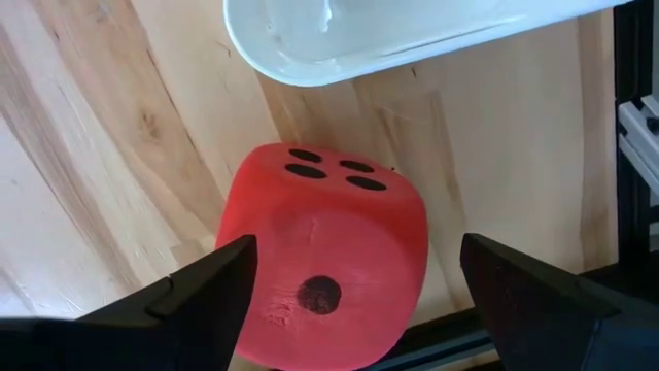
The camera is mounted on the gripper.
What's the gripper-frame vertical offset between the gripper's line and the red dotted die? 0.9cm down
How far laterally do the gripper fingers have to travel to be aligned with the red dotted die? 1.3cm left
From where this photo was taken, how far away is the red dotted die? 11.3cm
